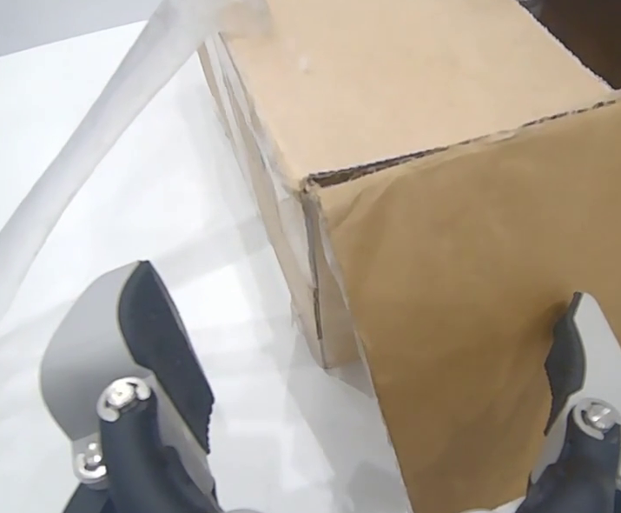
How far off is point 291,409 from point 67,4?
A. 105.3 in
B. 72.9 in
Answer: B. 72.9 in
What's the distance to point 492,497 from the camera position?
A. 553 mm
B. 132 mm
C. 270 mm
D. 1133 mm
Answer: B. 132 mm
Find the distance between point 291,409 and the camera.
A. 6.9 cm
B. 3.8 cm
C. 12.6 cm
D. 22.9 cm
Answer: D. 22.9 cm
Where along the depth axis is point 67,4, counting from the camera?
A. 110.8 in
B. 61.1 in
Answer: B. 61.1 in
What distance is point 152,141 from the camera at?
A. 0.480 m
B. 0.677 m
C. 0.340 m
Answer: C. 0.340 m
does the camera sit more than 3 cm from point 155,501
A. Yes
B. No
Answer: A. Yes
